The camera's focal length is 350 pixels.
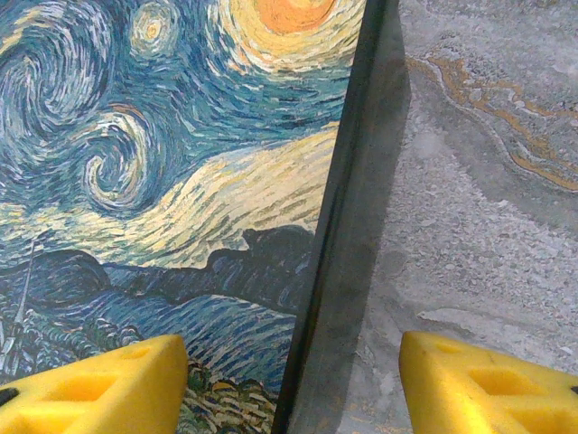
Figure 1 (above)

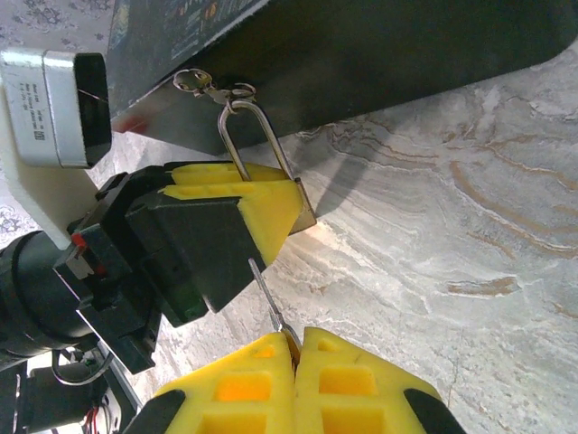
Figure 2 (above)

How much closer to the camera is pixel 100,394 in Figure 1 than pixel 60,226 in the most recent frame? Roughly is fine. 68 mm
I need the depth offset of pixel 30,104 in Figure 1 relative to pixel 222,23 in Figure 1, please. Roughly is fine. approx. 32 mm
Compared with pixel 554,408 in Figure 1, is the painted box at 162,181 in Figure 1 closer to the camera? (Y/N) N
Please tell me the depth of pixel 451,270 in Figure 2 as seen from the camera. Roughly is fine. approx. 137 mm
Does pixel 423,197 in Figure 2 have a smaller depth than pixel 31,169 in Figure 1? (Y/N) N
